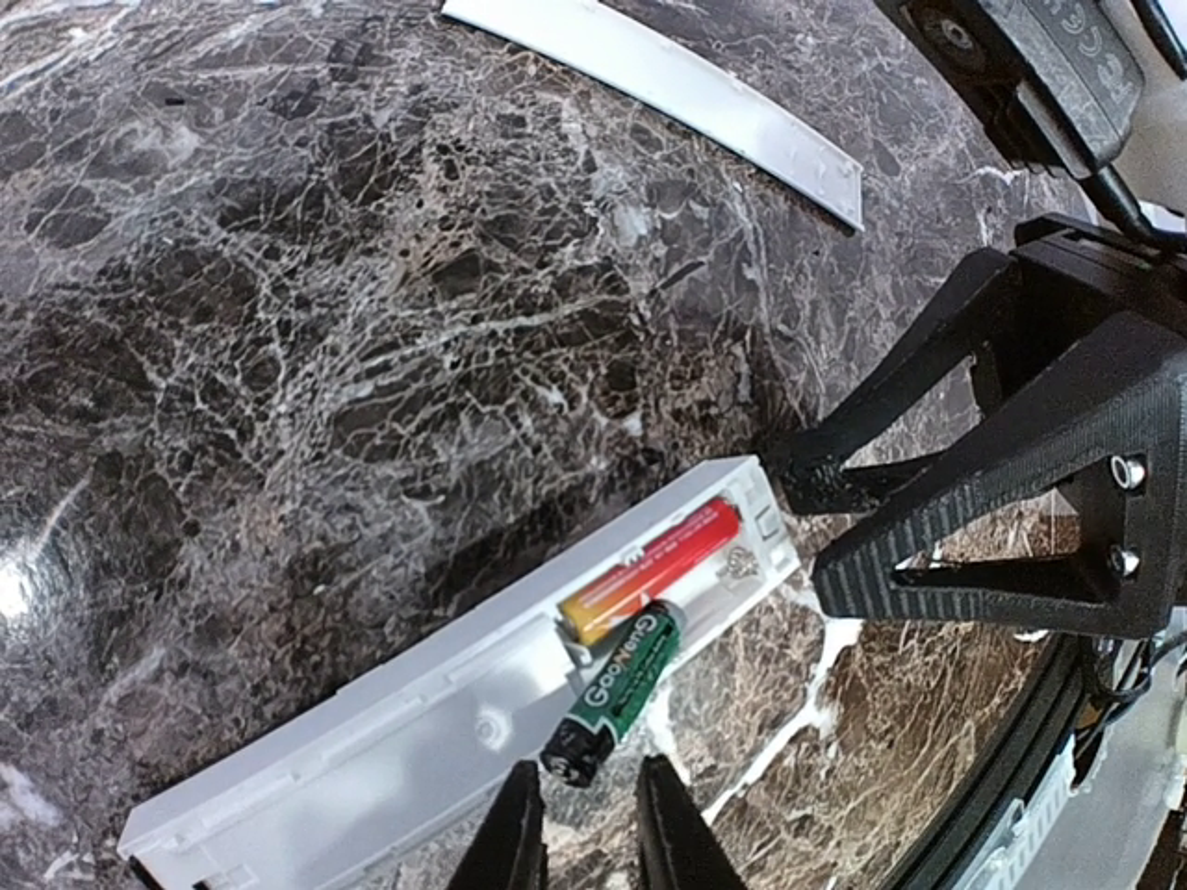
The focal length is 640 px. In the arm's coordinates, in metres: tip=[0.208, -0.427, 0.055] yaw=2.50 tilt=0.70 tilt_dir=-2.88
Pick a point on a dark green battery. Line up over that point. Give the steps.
Dark green battery: pixel (607, 709)
Where the gripper would land: (593, 784)
Offset right in the picture ≈ 0.007 m
Offset up in the picture ≈ 0.009 m
Picture right, in the arm's axes = (cos(yaw), sin(yaw)) = (cos(2.50), sin(2.50)) = (-0.801, 0.598)
Picture up, in the arm's axes = (-sin(yaw), cos(yaw)) = (-0.598, -0.801)
Move = offset right × picture right + offset up × picture up = 0.007 × (-0.801, 0.598) + 0.009 × (-0.598, -0.801) = (-0.011, -0.003) m
New position = tip + move = (0.208, -0.427) + (-0.011, -0.003) = (0.197, -0.430) m
Distance to move = √((-0.011)² + (-0.003)²) = 0.011 m
Already lined up (within 0.02 m)? 0.011 < 0.02, so yes
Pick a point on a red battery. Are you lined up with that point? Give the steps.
Red battery: pixel (620, 594)
Where the gripper would land: (593, 784)
Offset right in the picture ≈ 0.016 m
Offset up in the picture ≈ 0.028 m
Picture right, in the arm's axes = (cos(yaw), sin(yaw)) = (cos(2.50), sin(2.50)) = (-0.801, 0.598)
Picture up, in the arm's axes = (-sin(yaw), cos(yaw)) = (-0.598, -0.801)
Move = offset right × picture right + offset up × picture up = 0.016 × (-0.801, 0.598) + 0.028 × (-0.598, -0.801) = (-0.030, -0.013) m
New position = tip + move = (0.208, -0.427) + (-0.030, -0.013) = (0.178, -0.440) m
Distance to move = √((-0.030)² + (-0.013)²) = 0.033 m
Lined up (within 0.02 m)? 0.033 ≥ 0.02, so no
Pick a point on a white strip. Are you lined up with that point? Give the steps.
White strip: pixel (590, 38)
Where the gripper would land: (593, 784)
Offset right in the picture ≈ 0.022 m
Offset up in the picture ≈ 0.173 m
Picture right, in the arm's axes = (cos(yaw), sin(yaw)) = (cos(2.50), sin(2.50)) = (-0.801, 0.598)
Picture up, in the arm's axes = (-sin(yaw), cos(yaw)) = (-0.598, -0.801)
Move = offset right × picture right + offset up × picture up = 0.022 × (-0.801, 0.598) + 0.173 × (-0.598, -0.801) = (-0.121, -0.125) m
New position = tip + move = (0.208, -0.427) + (-0.121, -0.125) = (0.087, -0.552) m
Distance to move = √((-0.121)² + (-0.125)²) = 0.174 m
Lined up (within 0.02 m)? 0.174 ≥ 0.02, so no
